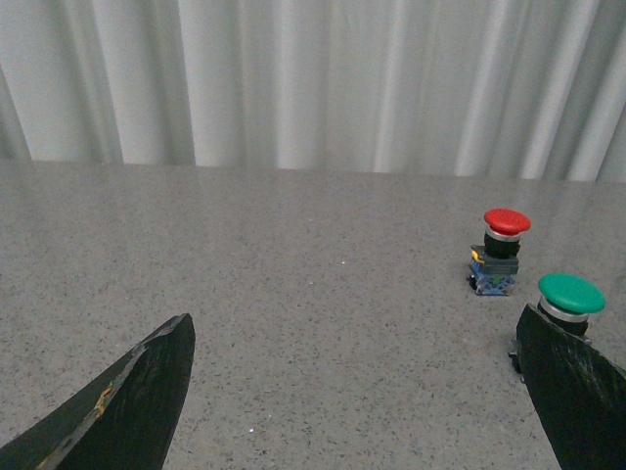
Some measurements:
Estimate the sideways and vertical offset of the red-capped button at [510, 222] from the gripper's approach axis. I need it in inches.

right by 6.4, then down by 3.3

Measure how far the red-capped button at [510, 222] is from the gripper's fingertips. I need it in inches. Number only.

11.3

